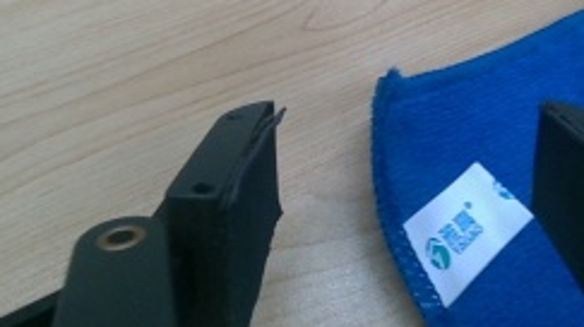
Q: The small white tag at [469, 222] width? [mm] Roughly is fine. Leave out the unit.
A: 21
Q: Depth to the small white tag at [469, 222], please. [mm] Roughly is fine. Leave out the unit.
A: 136
